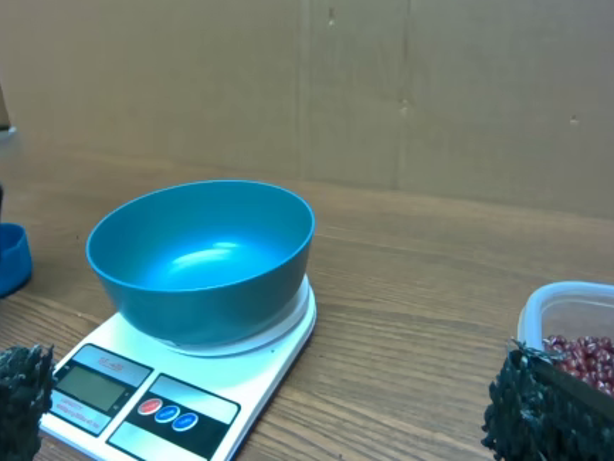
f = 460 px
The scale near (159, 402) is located 9.4 inches from the end effector's fingertips.
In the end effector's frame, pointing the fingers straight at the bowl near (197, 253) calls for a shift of 2.9 inches left and 5.6 inches down.
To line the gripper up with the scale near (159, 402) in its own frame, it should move 3.1 inches left and 6.8 inches down.
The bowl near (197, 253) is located 12.9 inches from the end effector's fingertips.
